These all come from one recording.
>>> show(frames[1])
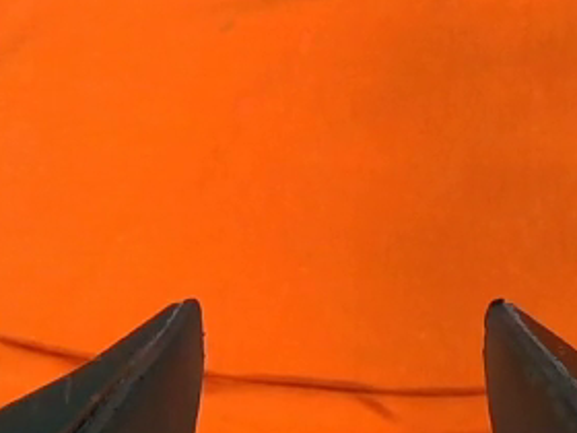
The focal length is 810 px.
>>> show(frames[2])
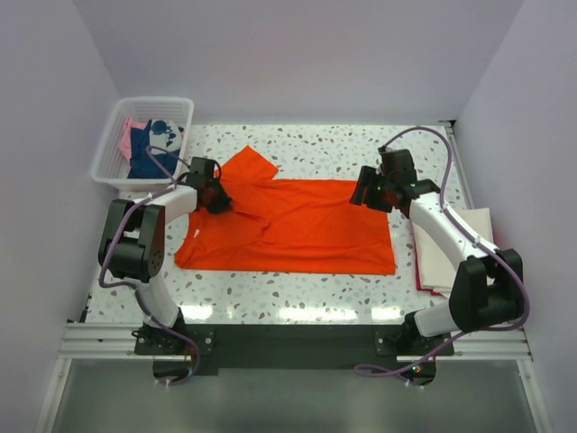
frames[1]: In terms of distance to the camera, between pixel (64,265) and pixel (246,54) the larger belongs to pixel (64,265).
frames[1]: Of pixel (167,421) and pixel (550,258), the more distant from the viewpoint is pixel (550,258).
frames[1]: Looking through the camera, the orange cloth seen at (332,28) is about 254 mm away.
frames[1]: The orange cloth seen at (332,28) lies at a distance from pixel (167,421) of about 163 mm.
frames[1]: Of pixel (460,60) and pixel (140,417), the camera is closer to pixel (140,417).
